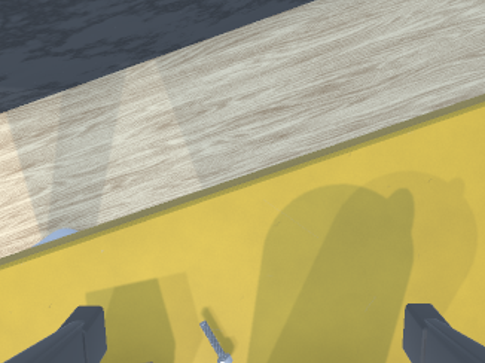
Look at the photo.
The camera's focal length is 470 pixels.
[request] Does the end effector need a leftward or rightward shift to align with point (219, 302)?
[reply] Left.
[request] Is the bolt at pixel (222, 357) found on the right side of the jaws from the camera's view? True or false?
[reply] False.
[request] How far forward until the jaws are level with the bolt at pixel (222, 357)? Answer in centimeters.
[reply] Approximately 7.9 centimeters.
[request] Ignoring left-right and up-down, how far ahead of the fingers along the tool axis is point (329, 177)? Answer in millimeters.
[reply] Approximately 86 millimeters.
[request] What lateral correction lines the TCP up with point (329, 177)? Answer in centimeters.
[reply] Right: 3.7 centimeters.
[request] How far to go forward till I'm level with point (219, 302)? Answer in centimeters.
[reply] Approximately 8.5 centimeters.
